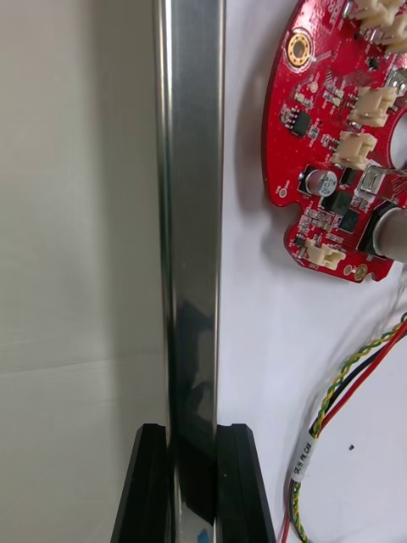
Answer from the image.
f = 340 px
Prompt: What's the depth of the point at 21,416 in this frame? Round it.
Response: About 12 cm.

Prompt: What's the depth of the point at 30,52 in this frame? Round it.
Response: About 9 cm.

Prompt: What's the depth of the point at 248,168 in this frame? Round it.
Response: About 11 cm.

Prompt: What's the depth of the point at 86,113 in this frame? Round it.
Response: About 9 cm.

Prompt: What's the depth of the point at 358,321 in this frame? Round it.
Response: About 15 cm.

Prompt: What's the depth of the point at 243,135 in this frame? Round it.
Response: About 11 cm.

